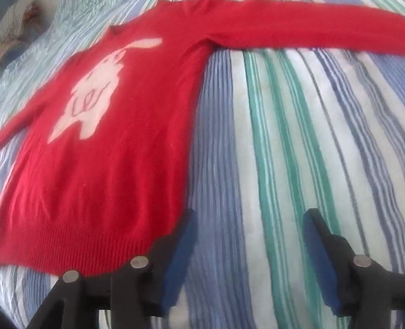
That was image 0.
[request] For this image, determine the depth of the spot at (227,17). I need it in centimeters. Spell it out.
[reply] Thirty-one centimetres
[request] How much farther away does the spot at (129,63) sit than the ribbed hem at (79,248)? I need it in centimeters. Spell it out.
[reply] Fourteen centimetres
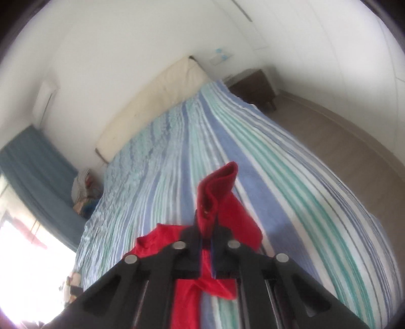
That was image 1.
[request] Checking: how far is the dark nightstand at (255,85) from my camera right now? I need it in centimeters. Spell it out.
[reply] One hundred twenty centimetres
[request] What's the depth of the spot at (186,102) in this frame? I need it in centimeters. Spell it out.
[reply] One hundred thirty-four centimetres
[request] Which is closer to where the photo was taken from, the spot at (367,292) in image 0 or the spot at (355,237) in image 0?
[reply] The spot at (367,292) in image 0
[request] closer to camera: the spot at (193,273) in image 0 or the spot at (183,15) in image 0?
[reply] The spot at (193,273) in image 0
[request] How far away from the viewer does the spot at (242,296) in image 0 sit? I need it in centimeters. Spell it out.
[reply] Fourteen centimetres
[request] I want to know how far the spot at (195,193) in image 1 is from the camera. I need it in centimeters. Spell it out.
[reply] Fifty centimetres
